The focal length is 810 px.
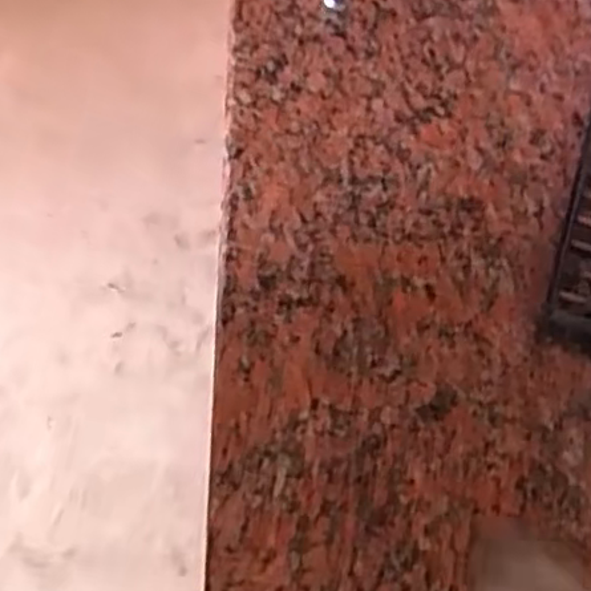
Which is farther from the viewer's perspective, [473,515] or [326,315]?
[326,315]

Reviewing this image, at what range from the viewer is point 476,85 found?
613mm

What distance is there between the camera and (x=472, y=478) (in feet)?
1.607

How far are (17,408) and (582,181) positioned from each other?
0.960 meters

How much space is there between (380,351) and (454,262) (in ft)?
0.267

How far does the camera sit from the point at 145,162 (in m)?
1.600

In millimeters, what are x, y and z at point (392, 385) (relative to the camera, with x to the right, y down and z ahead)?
(63, 58, 520)

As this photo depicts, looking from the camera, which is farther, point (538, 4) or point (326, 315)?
point (538, 4)

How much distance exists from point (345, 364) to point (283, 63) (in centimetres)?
25.9

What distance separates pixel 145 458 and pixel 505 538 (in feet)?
2.555

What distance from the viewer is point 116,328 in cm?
128.6

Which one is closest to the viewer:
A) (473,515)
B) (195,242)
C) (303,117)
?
(473,515)

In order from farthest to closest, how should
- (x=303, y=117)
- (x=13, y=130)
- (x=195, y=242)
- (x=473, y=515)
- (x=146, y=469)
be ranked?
1. (x=13, y=130)
2. (x=195, y=242)
3. (x=146, y=469)
4. (x=303, y=117)
5. (x=473, y=515)

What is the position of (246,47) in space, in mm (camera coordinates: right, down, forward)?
(-38, -199, 657)

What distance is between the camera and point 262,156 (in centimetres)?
61.3

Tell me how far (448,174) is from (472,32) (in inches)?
5.35

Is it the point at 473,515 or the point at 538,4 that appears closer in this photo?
the point at 473,515

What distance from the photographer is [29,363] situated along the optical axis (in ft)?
4.238

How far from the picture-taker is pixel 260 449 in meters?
0.520

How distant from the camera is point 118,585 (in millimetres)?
1121

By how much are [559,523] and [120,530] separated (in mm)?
798

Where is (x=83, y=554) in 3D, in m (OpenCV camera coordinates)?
(-0.280, 0.347, 1.138)

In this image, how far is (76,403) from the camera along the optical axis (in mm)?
1246
